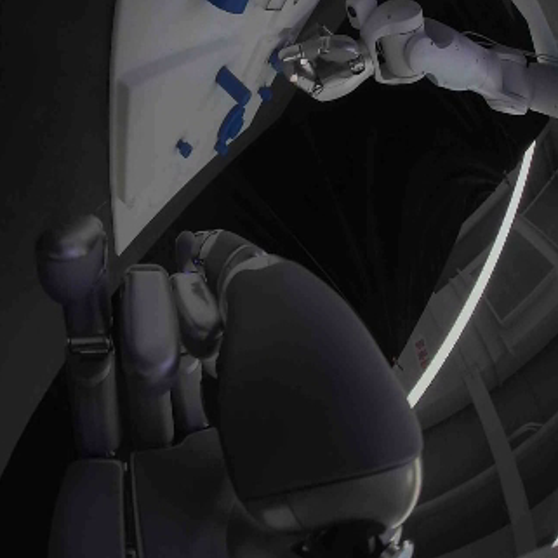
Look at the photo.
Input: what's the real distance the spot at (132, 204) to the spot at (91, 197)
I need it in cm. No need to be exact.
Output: ~7 cm
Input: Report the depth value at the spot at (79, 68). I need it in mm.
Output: ~77 mm
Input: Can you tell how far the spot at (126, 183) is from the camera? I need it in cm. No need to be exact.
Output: ~17 cm
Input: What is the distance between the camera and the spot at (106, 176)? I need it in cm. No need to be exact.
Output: ~17 cm
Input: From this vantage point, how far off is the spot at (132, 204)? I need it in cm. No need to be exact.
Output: ~22 cm
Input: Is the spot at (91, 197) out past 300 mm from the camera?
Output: no
